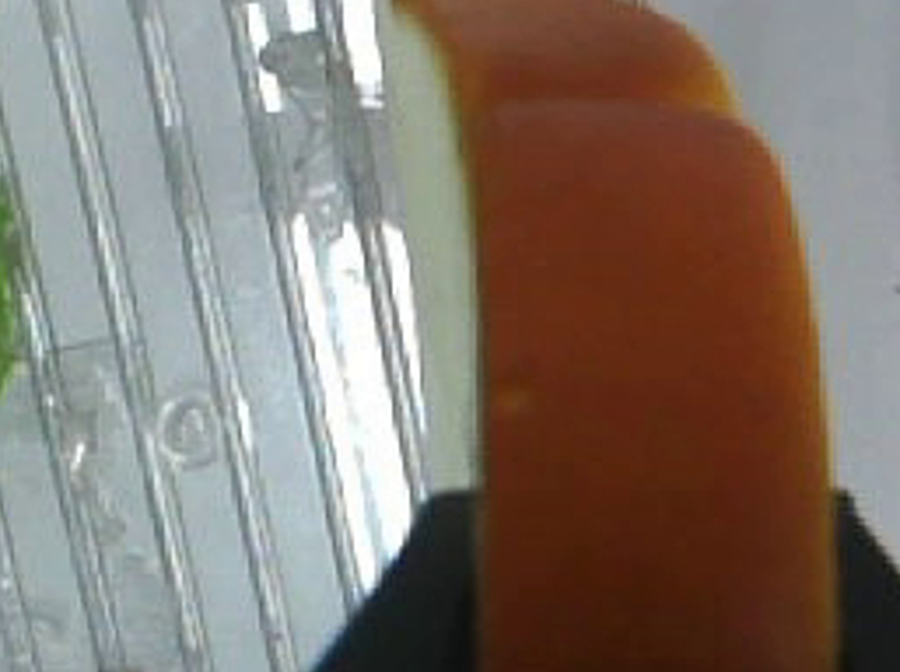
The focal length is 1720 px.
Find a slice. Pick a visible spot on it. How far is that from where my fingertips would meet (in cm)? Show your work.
Where the fingertips would meet: pixel (622, 615), depth ≈ 12.1 cm
Slice: pixel (656, 638), depth ≈ 8.6 cm
Ahead = object depth - fingertip depth = 8.6 - 12.1 = -3.5 cm
Right of the fingertips ≈ 0.2 cm
Down from the fingertips ≈ -0.8 cm
Distance = sqrt(ahead^2 + right^2 + down^2) = sqrt((-3.5)^2 + 0.2^2 + (-0.8)^2) = 3.6 cm
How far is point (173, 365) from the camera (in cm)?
22.2
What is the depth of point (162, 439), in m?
0.224
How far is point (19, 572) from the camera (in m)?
0.226
